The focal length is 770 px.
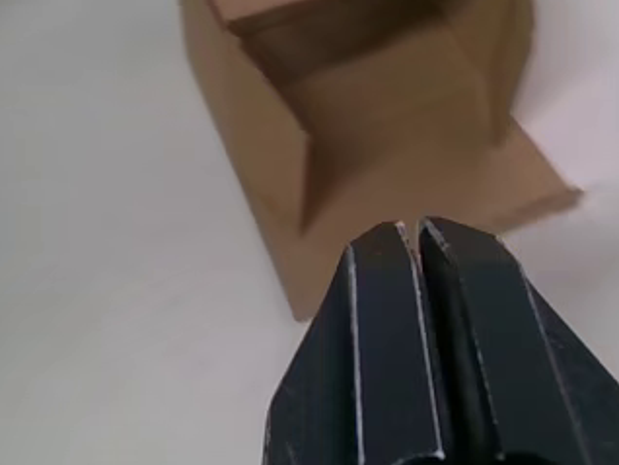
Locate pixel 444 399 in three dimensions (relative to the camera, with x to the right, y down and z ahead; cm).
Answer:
(1.1, 1.4, 6.4)

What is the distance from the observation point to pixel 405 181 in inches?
10.43

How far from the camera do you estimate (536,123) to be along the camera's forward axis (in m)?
0.270

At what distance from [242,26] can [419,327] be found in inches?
6.82

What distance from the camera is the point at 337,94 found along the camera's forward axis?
287 mm

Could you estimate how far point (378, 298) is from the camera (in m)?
0.073

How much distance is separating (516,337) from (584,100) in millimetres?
229

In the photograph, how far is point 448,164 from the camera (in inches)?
10.50

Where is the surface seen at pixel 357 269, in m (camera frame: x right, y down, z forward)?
(0.005, 0.004, 0.077)

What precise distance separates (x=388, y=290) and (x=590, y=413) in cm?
2.2

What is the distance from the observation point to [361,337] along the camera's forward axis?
0.069 metres

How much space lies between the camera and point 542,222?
0.825 ft

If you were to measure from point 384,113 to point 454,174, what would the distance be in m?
0.037

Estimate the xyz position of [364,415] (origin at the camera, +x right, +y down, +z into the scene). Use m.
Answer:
(0.004, 0.015, 0.062)

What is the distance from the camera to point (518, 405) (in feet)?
0.201

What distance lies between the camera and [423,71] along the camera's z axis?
28.9 cm

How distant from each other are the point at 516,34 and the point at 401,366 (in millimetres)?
212
